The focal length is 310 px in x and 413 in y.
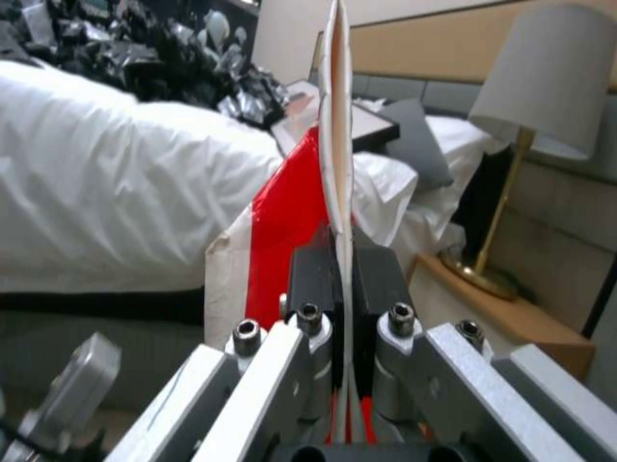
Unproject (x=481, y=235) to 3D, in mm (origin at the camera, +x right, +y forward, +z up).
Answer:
(628, 1128, -11)

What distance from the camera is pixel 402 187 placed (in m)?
0.828

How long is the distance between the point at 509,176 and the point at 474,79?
48.4 centimetres

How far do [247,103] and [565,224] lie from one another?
3.708 feet

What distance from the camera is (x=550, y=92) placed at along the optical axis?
2.471 ft

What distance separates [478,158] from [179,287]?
0.995 metres

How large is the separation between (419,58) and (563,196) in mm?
834

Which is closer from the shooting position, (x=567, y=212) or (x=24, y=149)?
(x=24, y=149)

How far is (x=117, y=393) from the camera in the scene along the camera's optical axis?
0.744 m

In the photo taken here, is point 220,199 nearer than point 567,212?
Yes

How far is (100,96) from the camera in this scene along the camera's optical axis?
0.557 m

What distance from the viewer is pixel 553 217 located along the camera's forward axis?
0.949 metres

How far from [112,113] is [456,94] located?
1.256m

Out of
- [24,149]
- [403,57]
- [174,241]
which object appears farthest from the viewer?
[403,57]

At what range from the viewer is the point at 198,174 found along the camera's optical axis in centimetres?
63.5

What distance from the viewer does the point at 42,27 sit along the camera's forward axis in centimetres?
93.5

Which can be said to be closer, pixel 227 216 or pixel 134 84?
pixel 227 216

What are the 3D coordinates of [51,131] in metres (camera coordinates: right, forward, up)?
(-0.432, 0.520, 0.125)

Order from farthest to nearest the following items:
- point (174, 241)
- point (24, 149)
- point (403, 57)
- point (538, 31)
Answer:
point (403, 57) → point (538, 31) → point (174, 241) → point (24, 149)

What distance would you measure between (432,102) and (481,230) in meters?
0.530

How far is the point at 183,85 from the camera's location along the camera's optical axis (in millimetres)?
1214

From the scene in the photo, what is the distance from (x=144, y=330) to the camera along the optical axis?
0.724m

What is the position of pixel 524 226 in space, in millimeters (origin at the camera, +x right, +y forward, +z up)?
(714, 1023, 12)
